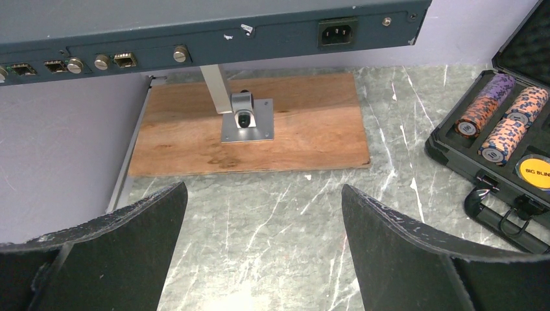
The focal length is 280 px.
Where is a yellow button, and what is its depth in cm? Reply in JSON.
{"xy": [533, 166], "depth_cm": 41.3}
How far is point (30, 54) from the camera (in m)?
0.23
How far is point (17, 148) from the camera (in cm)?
36.7
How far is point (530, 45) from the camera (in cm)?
48.4
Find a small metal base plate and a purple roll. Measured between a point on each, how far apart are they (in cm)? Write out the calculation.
Small metal base plate: pixel (260, 133), depth: about 53.1 cm
Purple roll: pixel (497, 90), depth: about 47.2 cm
Offset in the image plane: about 41.3 cm
Depth offset = 53.1 - 47.2 = 5.9 cm
Total distance = sqrt(offset in the image plane^2 + depth offset^2) = sqrt(41.3^2 + 5.9^2) = 41.7 cm
